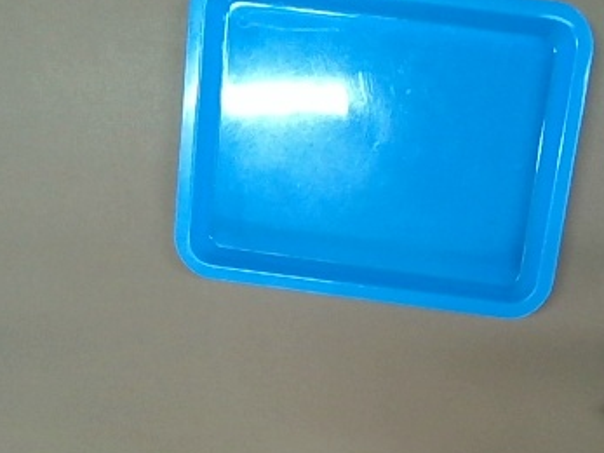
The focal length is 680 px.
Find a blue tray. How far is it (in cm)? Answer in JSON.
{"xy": [380, 129], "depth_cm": 59.2}
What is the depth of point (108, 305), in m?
0.633
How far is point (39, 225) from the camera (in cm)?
62.1
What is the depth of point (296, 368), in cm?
63.8
